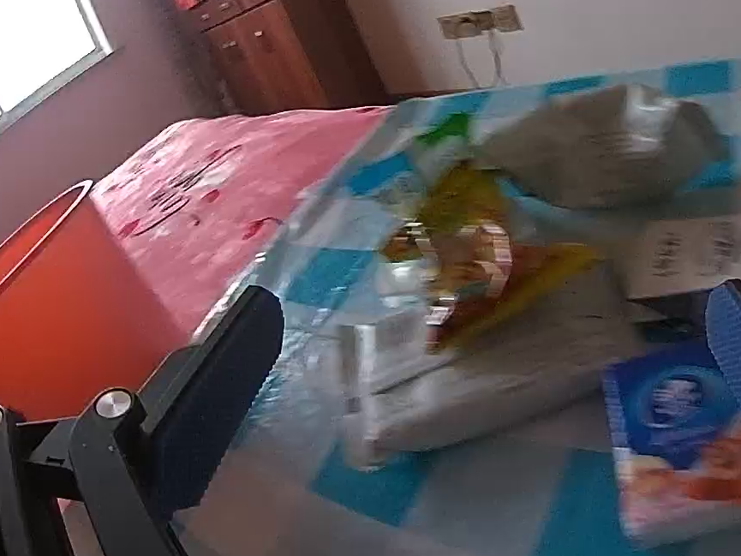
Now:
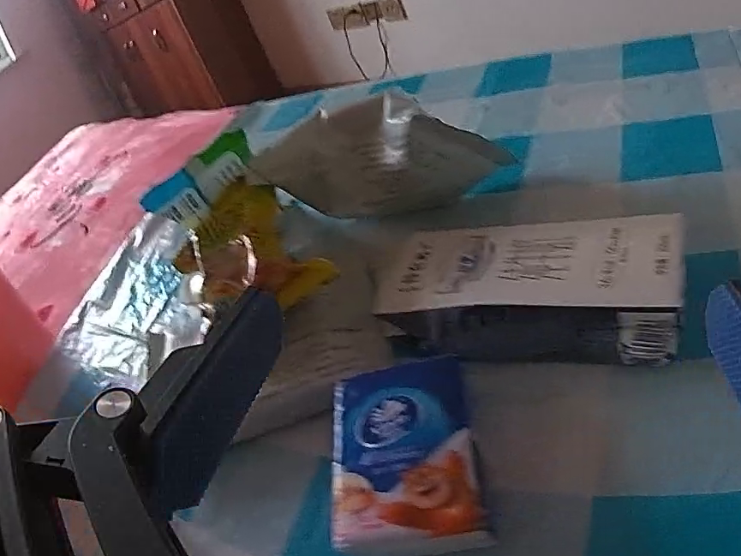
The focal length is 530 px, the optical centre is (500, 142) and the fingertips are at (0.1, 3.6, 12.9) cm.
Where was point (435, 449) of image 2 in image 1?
[729, 422]
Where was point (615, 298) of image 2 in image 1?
out of view
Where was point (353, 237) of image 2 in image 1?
[570, 228]
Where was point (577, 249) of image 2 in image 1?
out of view
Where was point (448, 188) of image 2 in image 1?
[675, 180]
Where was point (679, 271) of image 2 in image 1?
out of view
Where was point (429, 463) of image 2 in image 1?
[726, 436]
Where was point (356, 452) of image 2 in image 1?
[644, 434]
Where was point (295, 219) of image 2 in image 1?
[514, 208]
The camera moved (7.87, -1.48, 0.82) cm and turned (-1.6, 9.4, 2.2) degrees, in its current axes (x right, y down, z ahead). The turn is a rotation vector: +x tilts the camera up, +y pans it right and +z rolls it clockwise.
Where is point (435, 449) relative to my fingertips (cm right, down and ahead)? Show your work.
Match in image 1: (729, 422)
Lens distortion: too large to triangulate
Estimated depth ≈ 15.7 cm
Right of the camera ≈ -2.2 cm
Down from the camera ≈ 10.4 cm
From the fingertips = (right, down, depth) − fingertips = (-2.2, 10.4, 15.7) − (0.1, 3.6, 12.9) = (-2.3, 6.8, 2.8) cm
Would the fingertips close on that exact spot? no
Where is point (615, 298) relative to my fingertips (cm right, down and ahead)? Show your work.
Match in image 1: out of view, so can't triangulate
Estimated depth ≈ 18.0 cm
Right of the camera ≈ 4.1 cm
Down from the camera ≈ 5.6 cm
From the fingertips = (right, down, depth) − fingertips = (4.1, 5.6, 18.0) − (0.1, 3.6, 12.9) = (4.0, 2.0, 5.1) cm
Would the fingertips close on that exact spot? no
